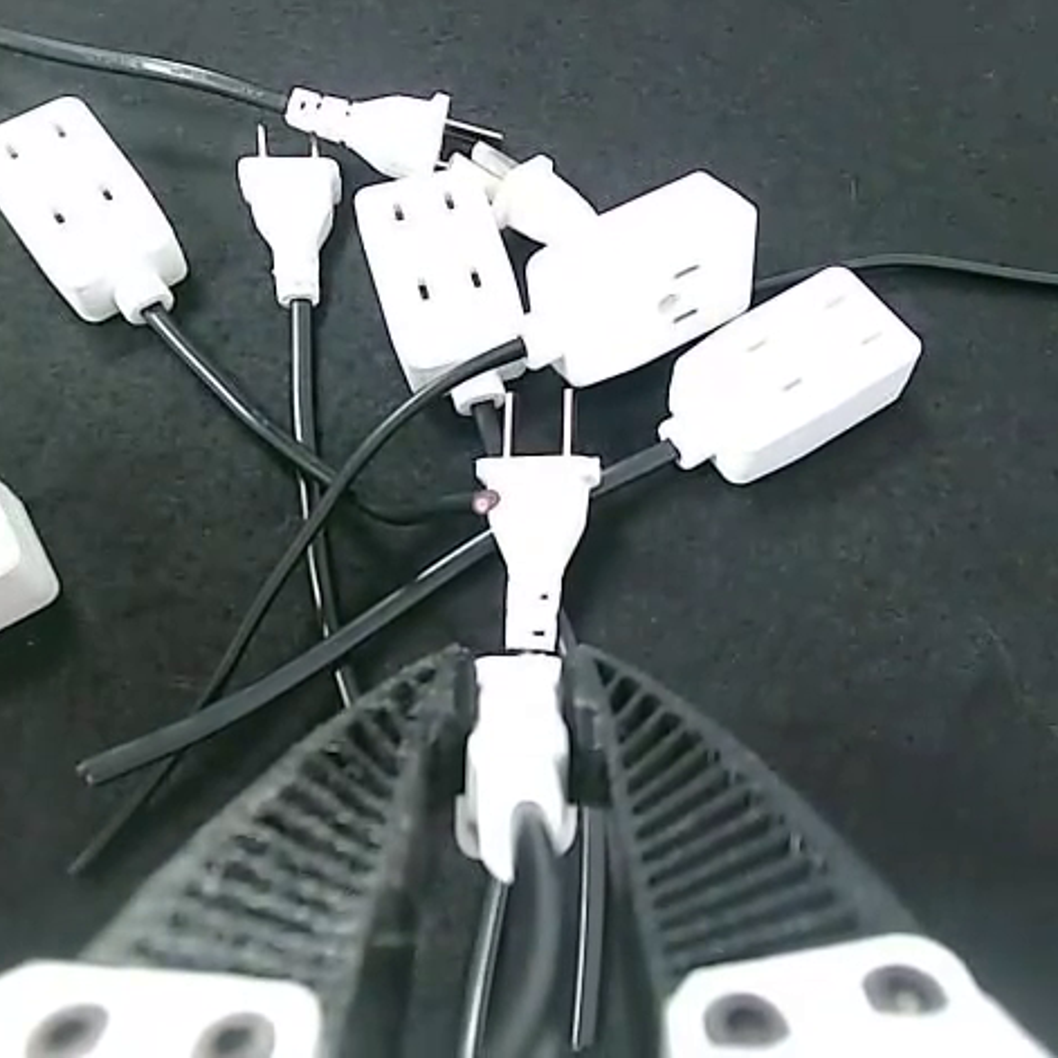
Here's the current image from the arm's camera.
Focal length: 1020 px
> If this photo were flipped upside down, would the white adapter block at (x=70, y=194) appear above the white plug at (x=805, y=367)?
no
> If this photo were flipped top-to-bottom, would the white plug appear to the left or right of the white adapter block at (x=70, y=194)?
right
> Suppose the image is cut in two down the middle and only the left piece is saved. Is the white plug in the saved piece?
no
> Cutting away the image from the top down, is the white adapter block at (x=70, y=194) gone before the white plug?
yes
